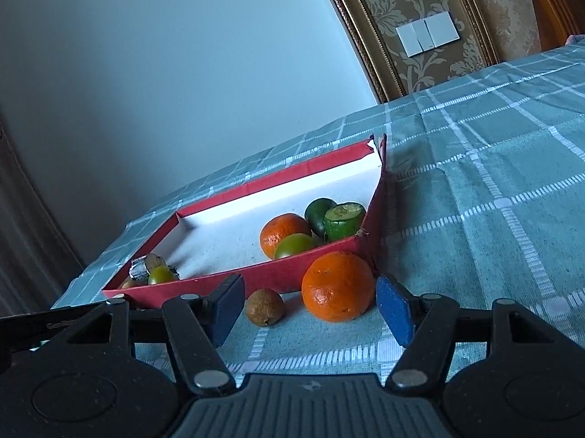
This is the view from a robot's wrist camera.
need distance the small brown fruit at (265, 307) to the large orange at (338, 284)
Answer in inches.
Straight line: 2.4 inches.
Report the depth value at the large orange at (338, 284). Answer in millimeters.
It's about 187 millimeters away.
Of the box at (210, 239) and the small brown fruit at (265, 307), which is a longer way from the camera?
The box is further away.
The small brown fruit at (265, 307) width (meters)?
My estimate is 0.025 meters.
